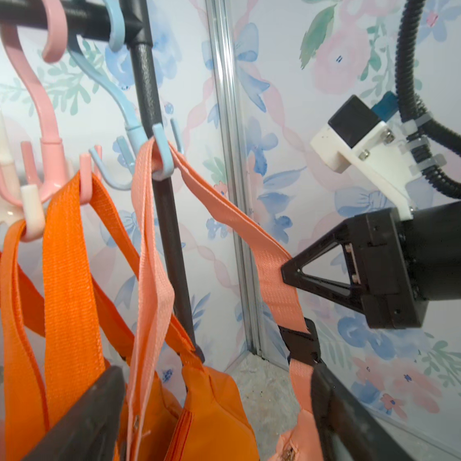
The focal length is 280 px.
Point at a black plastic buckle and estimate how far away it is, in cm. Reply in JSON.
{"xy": [301, 342], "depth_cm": 26.5}
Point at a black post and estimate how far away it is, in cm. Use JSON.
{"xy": [148, 95], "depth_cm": 20.2}
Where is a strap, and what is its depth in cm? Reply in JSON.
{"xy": [25, 395], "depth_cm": 13.6}
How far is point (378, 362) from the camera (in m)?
0.536
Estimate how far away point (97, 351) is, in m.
0.134
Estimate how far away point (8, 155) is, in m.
0.149
